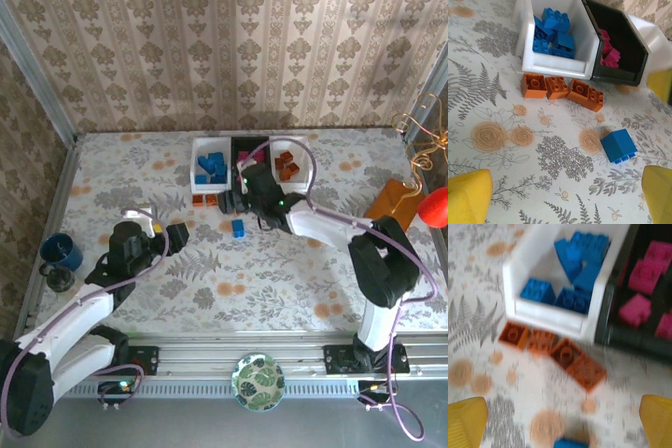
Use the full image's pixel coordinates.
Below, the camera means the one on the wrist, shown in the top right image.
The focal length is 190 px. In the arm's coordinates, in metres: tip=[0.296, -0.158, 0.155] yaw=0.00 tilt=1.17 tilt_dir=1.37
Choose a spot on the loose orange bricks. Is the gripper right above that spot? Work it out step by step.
Loose orange bricks: pixel (558, 87)
Going straight down, the gripper lands at: (508, 218)
Offset right in the picture ≈ 0.039 m
Offset up in the picture ≈ 0.175 m
Picture right, in the arm's axes = (cos(yaw), sin(yaw)) = (cos(0.00), sin(0.00)) = (1.000, 0.000)
Picture up, in the arm's axes = (-sin(yaw), cos(yaw)) = (0.000, 1.000)
Move = offset right × picture right + offset up × picture up = 0.039 × (1.000, 0.000) + 0.175 × (0.000, 1.000) = (0.039, 0.175) m
Target = tip + move = (0.296, -0.158) + (0.039, 0.175) = (0.335, 0.017) m
Length of the move = √(0.039² + 0.175²) = 0.179 m
Lined up (within 0.02 m)? 0.179 ≥ 0.02, so no
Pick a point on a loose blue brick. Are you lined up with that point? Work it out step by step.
Loose blue brick: pixel (618, 145)
Going straight down, the gripper lands at: (508, 218)
Offset right in the picture ≈ 0.135 m
Offset up in the picture ≈ 0.094 m
Picture right, in the arm's axes = (cos(yaw), sin(yaw)) = (cos(0.00), sin(0.00)) = (1.000, 0.000)
Picture up, in the arm's axes = (-sin(yaw), cos(yaw)) = (0.000, 1.000)
Move = offset right × picture right + offset up × picture up = 0.135 × (1.000, 0.000) + 0.094 × (0.000, 1.000) = (0.135, 0.094) m
Target = tip + move = (0.296, -0.158) + (0.135, 0.094) = (0.431, -0.064) m
Length of the move = √(0.135² + 0.094²) = 0.165 m
Lined up (within 0.02 m)? 0.165 ≥ 0.02, so no
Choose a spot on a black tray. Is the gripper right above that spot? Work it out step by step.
Black tray: pixel (617, 78)
Going straight down, the gripper lands at: (508, 218)
Offset right in the picture ≈ 0.157 m
Offset up in the picture ≈ 0.236 m
Picture right, in the arm's axes = (cos(yaw), sin(yaw)) = (cos(0.00), sin(0.00)) = (1.000, 0.000)
Picture up, in the arm's axes = (-sin(yaw), cos(yaw)) = (0.000, 1.000)
Move = offset right × picture right + offset up × picture up = 0.157 × (1.000, 0.000) + 0.236 × (0.000, 1.000) = (0.157, 0.236) m
Target = tip + move = (0.296, -0.158) + (0.157, 0.236) = (0.453, 0.078) m
Length of the move = √(0.157² + 0.236²) = 0.283 m
Lined up (within 0.02 m)? 0.283 ≥ 0.02, so no
